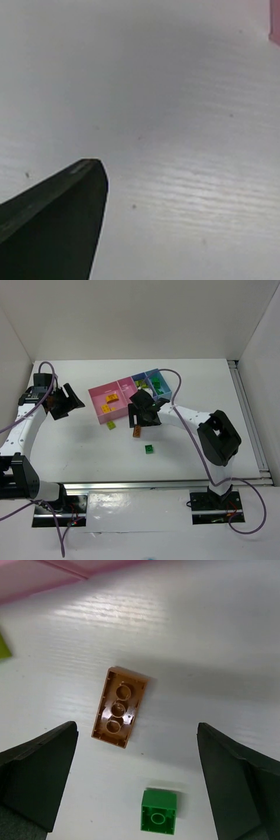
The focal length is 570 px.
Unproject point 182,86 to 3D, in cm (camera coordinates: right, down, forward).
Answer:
(2.3, -2.9, 30.1)

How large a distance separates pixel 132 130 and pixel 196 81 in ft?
0.141

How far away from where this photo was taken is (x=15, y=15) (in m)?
0.270

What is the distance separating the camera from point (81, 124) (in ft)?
0.974

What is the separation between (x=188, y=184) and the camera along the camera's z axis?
0.325 m

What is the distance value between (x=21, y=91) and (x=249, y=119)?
12.2 centimetres

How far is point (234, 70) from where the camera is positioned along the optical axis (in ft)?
0.997

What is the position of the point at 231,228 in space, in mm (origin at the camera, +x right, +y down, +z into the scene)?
(56, 54, 343)

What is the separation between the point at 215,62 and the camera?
11.81 inches

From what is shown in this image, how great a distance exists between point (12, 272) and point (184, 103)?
20.7 cm

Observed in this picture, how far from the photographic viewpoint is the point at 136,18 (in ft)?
0.925

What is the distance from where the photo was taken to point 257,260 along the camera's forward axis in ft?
1.170

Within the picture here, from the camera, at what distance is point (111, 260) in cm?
33.1

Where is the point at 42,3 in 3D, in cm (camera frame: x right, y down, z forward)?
(-4.4, -6.3, 27.1)

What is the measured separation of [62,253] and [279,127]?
8.66 inches

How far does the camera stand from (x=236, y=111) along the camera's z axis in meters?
0.314
